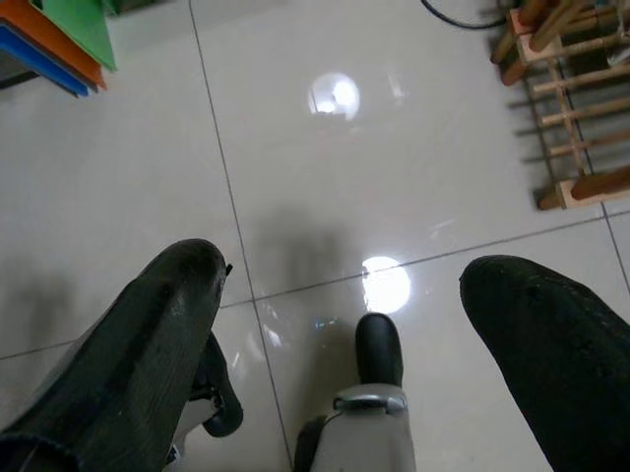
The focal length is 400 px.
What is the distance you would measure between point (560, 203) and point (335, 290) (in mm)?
372

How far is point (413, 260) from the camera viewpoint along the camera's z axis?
0.655 meters

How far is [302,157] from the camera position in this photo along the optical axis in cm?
68.7

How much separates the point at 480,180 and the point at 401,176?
0.130 m

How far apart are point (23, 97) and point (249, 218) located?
510 mm

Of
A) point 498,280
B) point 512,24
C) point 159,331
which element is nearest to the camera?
point 159,331

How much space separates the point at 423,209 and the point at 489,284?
588 millimetres

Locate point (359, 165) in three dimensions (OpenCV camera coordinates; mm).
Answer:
(78, -115, 677)

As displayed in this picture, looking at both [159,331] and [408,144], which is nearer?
[159,331]

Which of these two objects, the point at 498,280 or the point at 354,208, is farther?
the point at 354,208

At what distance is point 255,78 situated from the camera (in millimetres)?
715

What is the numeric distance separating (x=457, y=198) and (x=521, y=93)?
0.203 meters

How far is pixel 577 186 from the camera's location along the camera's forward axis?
0.566 m

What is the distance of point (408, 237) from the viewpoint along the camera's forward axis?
66.0cm

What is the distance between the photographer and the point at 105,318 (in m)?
0.067

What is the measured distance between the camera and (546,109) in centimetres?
64.2

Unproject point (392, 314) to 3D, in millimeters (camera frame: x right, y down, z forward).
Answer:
(128, 132, 646)

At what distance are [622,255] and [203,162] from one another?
70.6 centimetres

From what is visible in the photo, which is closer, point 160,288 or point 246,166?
point 160,288

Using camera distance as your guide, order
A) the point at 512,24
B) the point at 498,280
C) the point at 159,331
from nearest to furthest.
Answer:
1. the point at 159,331
2. the point at 498,280
3. the point at 512,24

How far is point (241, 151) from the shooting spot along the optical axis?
70.2 cm

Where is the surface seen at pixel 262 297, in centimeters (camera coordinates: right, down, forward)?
(-8.7, 11.0, 67.7)

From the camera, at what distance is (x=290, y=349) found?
661 millimetres
